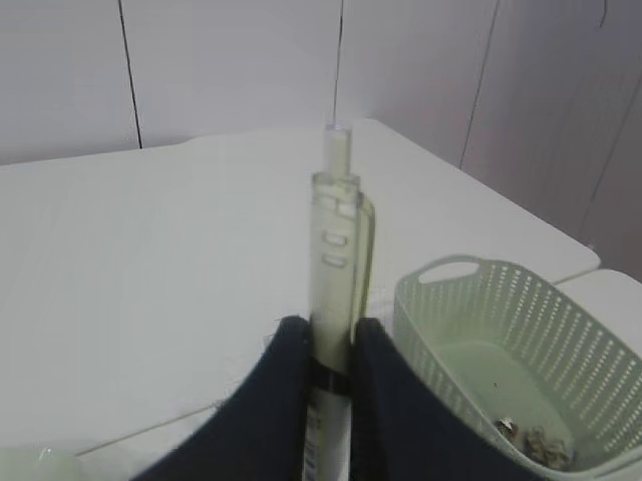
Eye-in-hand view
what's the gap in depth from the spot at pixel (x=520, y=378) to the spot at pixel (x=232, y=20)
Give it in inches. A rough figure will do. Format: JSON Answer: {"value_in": 15}
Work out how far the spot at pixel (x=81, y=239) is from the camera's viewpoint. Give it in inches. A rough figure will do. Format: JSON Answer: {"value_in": 25}
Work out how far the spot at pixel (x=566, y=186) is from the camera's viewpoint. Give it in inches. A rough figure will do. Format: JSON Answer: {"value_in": 62}
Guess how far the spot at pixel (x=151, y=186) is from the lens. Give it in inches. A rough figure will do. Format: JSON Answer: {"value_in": 30}
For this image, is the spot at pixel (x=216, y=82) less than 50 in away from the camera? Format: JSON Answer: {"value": true}
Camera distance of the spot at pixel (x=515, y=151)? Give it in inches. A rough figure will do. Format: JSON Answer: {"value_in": 54}
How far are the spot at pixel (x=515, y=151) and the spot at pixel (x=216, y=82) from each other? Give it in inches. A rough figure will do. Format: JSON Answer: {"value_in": 34}
